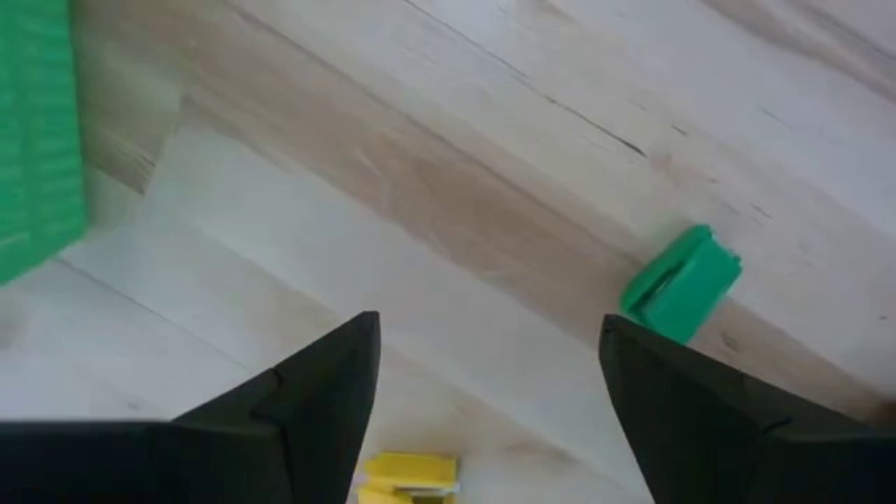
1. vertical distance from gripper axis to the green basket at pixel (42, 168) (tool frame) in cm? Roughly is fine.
Up by 3 cm.
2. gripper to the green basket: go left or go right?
Left.
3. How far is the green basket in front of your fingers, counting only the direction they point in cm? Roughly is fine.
5 cm.
